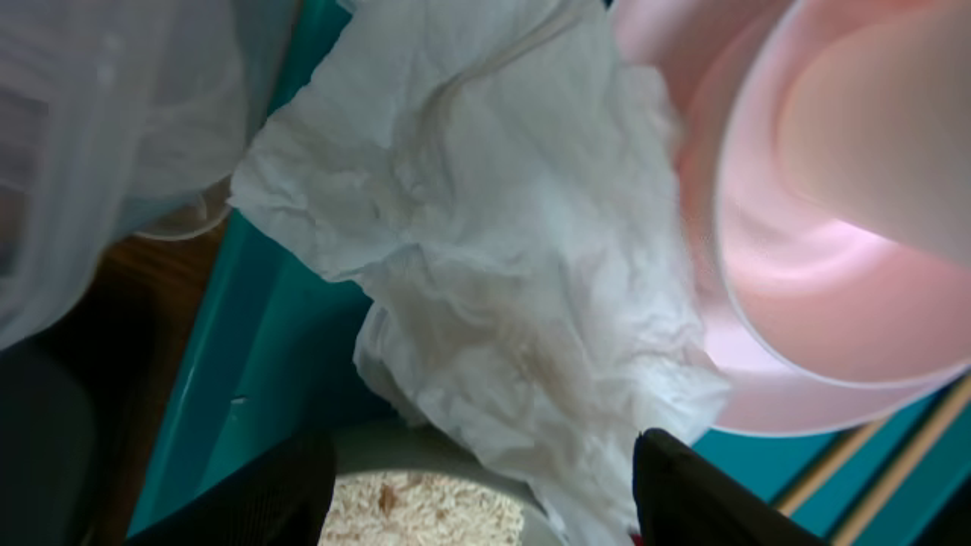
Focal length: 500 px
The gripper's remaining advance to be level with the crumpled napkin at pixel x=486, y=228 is 4 cm.
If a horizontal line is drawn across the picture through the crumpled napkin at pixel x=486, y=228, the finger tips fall below it.
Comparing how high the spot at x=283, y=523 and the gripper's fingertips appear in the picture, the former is lower.
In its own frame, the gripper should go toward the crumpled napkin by 0 cm to the right and 3 cm up.
